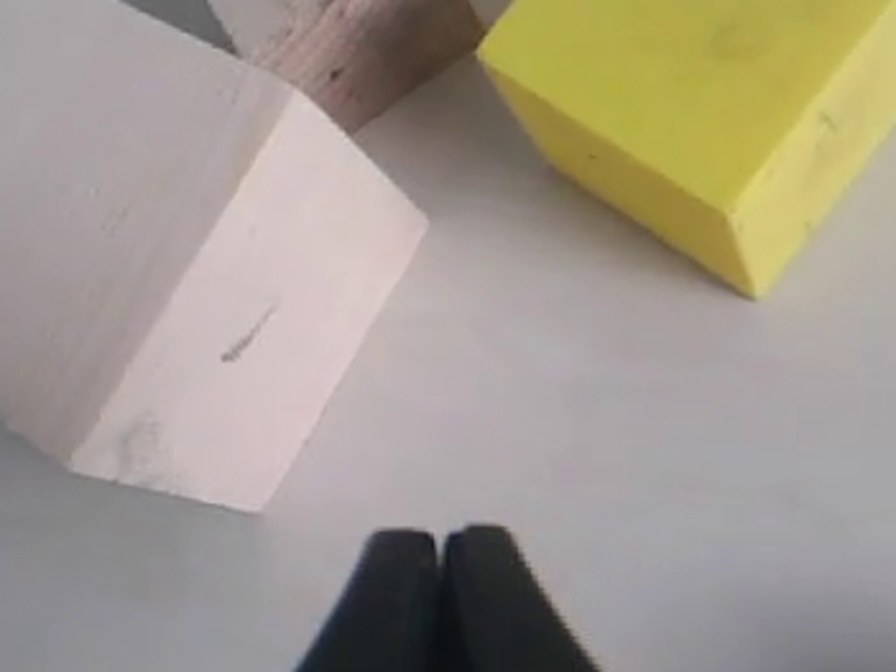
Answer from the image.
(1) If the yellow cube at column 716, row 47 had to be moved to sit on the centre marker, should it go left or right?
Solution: left
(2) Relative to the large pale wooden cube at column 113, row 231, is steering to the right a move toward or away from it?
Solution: away from
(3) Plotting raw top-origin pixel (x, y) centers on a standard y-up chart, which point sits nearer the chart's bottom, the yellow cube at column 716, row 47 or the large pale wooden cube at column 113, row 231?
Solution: the yellow cube
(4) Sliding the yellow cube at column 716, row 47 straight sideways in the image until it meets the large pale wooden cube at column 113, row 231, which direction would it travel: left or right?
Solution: left
